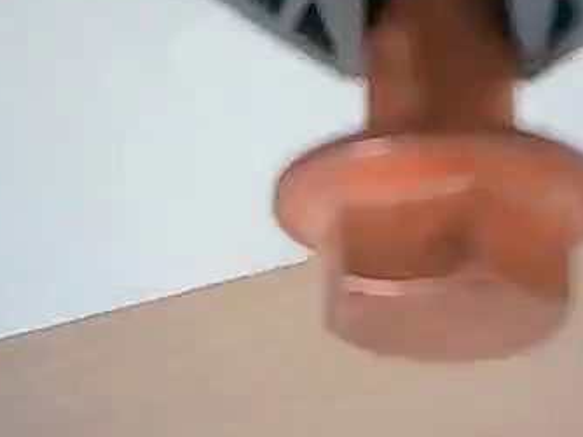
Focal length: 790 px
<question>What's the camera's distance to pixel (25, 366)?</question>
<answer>It's about 29.6 centimeters away.</answer>
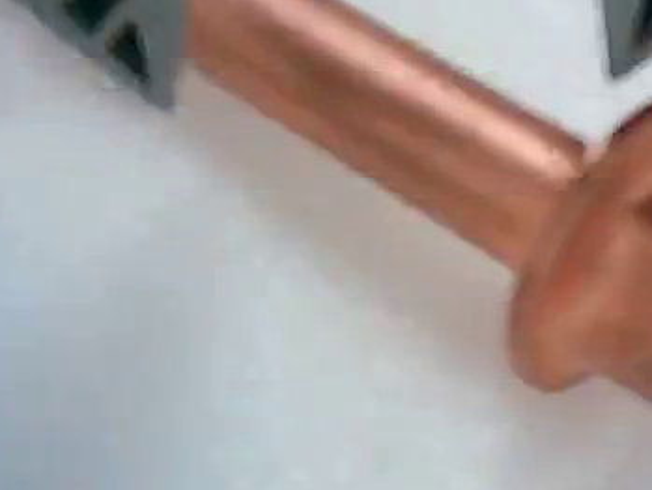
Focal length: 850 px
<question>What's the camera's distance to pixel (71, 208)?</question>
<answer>It's about 15.8 centimeters away.</answer>
